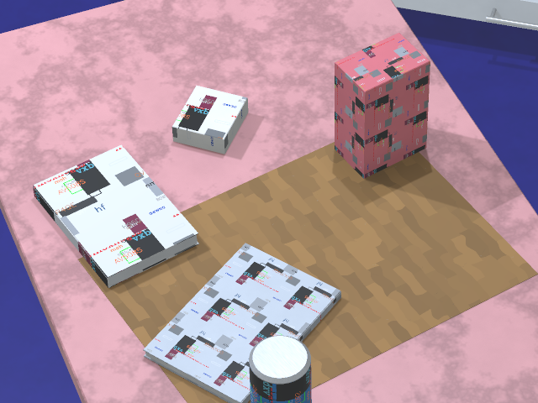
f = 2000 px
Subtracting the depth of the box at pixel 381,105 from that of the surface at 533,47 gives 1.63 metres.
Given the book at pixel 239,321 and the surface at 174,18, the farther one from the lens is the surface at 174,18.
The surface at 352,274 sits 2.36 metres from the camera.
